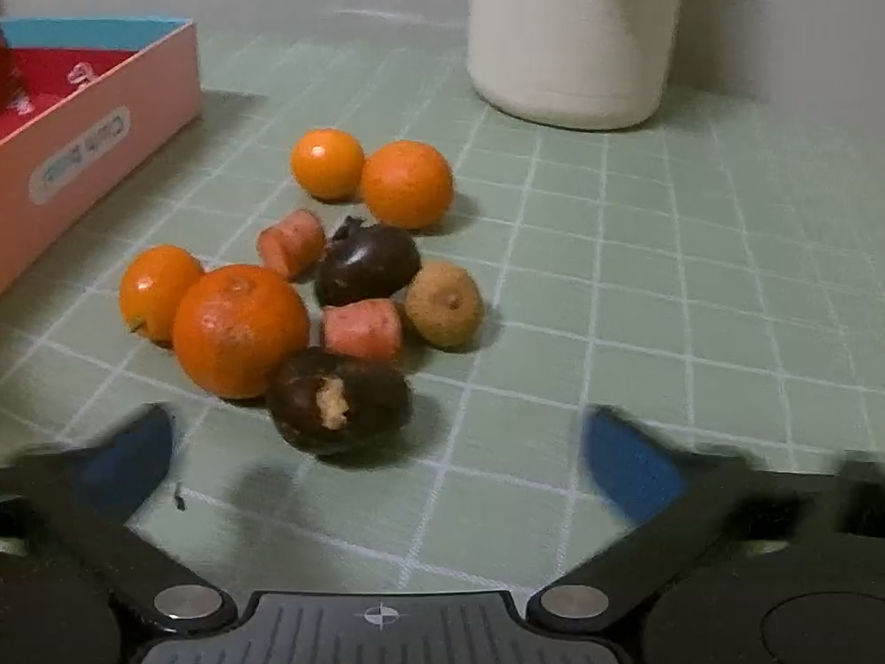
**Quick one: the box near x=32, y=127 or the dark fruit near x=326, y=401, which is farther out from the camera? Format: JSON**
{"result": "box"}

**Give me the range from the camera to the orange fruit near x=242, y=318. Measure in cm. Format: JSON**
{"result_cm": 18.7}

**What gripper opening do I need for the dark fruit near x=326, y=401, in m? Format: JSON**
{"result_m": 0.027}

